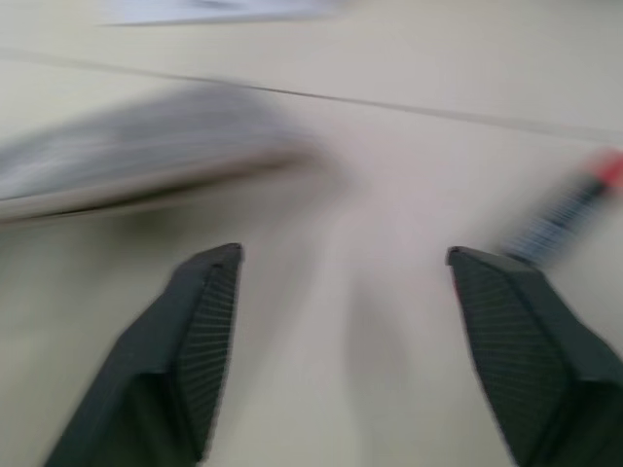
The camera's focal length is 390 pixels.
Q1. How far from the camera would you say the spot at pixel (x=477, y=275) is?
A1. 3.4 in

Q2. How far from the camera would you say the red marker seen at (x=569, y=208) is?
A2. 7.0 in

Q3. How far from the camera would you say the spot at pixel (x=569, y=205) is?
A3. 7.0 in

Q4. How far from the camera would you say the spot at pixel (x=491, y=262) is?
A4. 3.3 in

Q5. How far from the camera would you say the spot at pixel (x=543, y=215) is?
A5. 7.0 in

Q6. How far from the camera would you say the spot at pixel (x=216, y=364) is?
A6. 2.9 in

